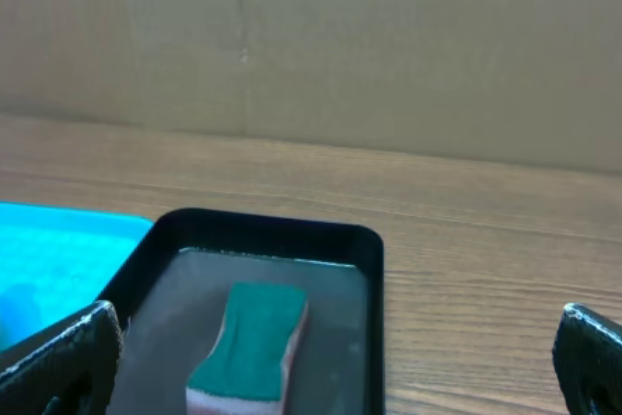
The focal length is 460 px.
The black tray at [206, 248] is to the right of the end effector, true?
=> No.
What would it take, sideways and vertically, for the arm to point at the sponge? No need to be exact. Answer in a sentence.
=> Move 6 cm left and 15 cm down.
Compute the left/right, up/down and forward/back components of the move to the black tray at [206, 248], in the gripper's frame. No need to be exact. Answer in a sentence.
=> Move the gripper 11 cm left, 16 cm down and 26 cm forward.
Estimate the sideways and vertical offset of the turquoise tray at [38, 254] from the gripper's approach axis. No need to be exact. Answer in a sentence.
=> Go 25 cm left and 16 cm down.
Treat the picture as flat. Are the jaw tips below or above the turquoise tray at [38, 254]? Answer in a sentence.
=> In the picture, the jaw tips are below the turquoise tray at [38, 254].
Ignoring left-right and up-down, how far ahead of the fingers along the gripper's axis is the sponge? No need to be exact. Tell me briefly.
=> About 11 cm, forward only.
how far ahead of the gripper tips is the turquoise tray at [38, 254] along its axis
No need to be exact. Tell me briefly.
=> 24 cm ahead.
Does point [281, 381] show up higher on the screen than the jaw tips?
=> No.
